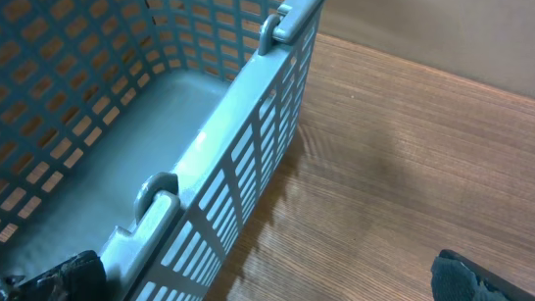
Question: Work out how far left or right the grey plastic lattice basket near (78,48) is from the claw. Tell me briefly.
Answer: Roughly 0.213 m to the left.

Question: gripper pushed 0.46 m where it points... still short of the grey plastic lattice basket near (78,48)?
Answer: no

